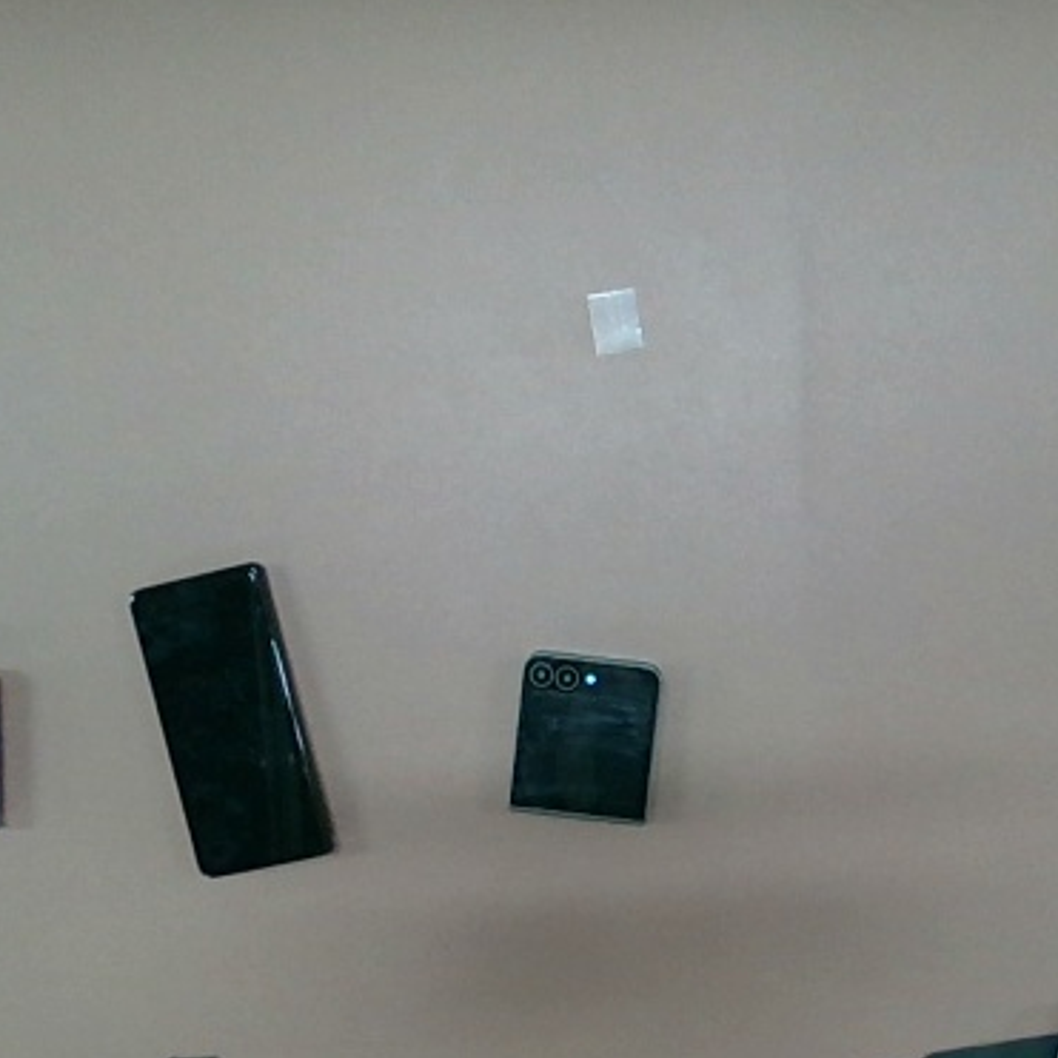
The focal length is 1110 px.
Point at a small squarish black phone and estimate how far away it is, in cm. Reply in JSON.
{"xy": [586, 708], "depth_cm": 57.7}
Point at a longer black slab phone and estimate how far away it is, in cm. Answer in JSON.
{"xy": [255, 808], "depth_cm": 58.7}
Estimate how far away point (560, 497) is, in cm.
56.9
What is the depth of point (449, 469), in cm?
56.8
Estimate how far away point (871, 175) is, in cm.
54.3
